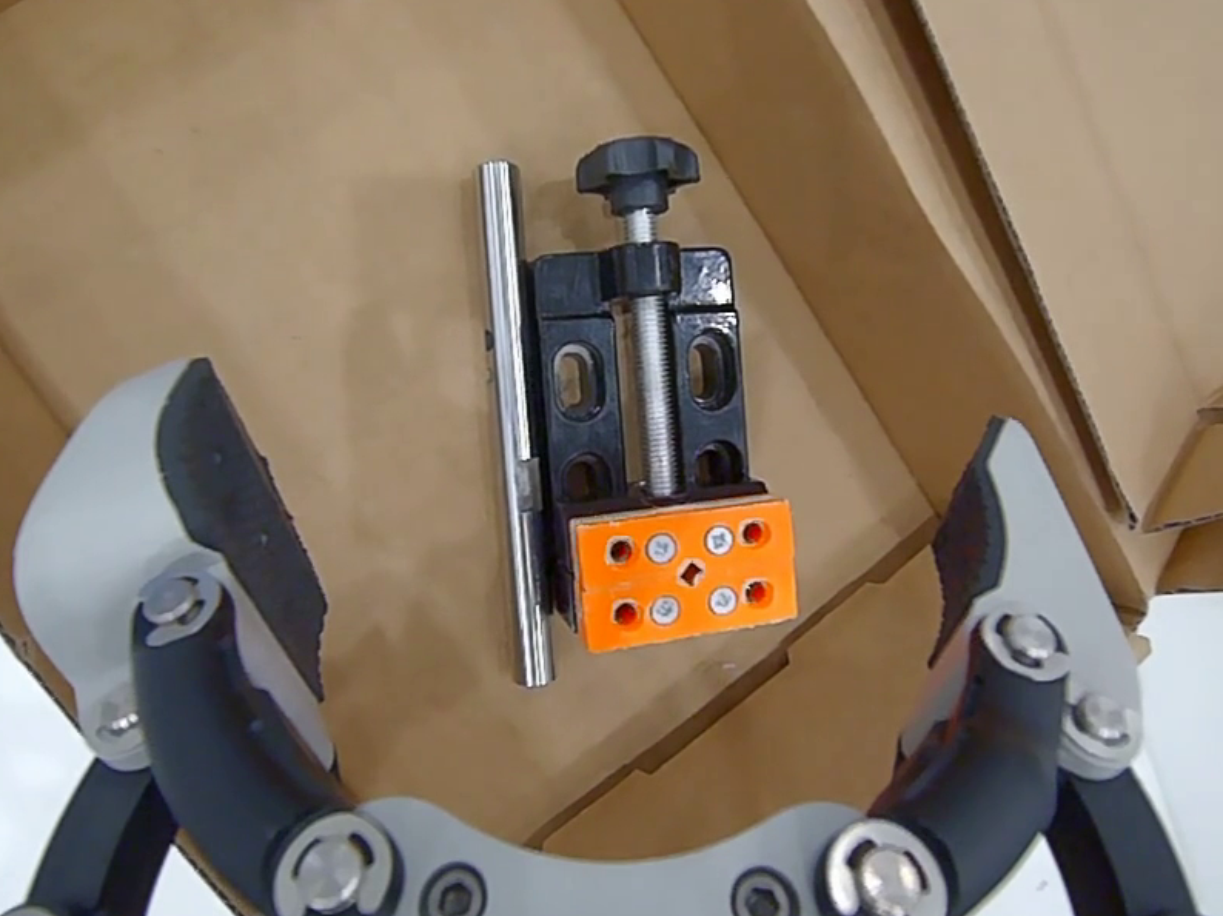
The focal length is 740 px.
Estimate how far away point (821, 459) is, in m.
0.243
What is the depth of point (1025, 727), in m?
0.072
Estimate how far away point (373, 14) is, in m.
0.212
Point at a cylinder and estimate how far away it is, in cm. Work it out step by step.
Pixel: (518, 454)
Edge pixels: (495, 160), (537, 686)
Apparent span = √((537 - 495)² + (686 - 160)²) = 528 px
Actual span ≈ 15.0 cm
Distance = focal length × actual span / apparent span = 740 × 15.0 / 528 = 21.0 cm
